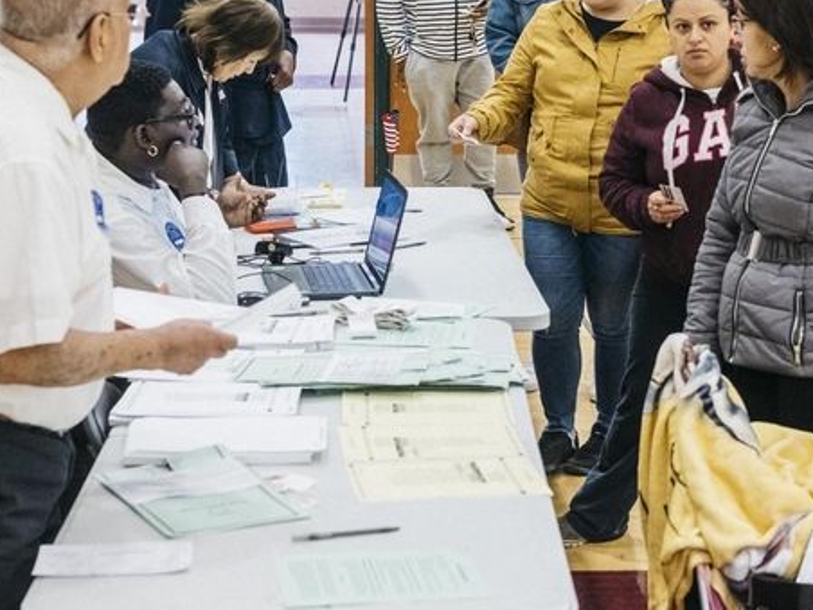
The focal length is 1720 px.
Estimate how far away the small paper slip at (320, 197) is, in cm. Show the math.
Edges: (301, 196), (345, 196)
Physical span ≈ 12.7 cm
Span in the image = 345 − 301 = 44 px
Depth = focal length × physical span / span in the image = 1720 × 12.7 / 44 = 496.5 cm
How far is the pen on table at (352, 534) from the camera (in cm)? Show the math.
Edges: (291, 539), (400, 529)
Physical span ≈ 15.7 cm
Span in the image = √((400 − 291)² + (539 − 529)²) = 109 px
Depth = focal length × physical span / span in the image = 1720 × 15.7 / 109 = 247.7 cm
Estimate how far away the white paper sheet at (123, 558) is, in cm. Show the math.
Edges: (35, 562), (194, 556)
Physical span ≈ 21.8 cm
Span in the image = √((194 − 35)² + (562 − 556)²) = 159 px
Depth = focal length × physical span / span in the image = 1720 × 21.8 / 159 = 235.8 cm
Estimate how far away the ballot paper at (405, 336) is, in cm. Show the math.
Edges: (337, 336), (476, 332)
Physical span ≈ 27.6 cm
Span in the image = √((476 − 337)² + (336 − 332)²) = 139 px
Depth = focal length × physical span / span in the image = 1720 × 27.6 / 139 = 341.5 cm
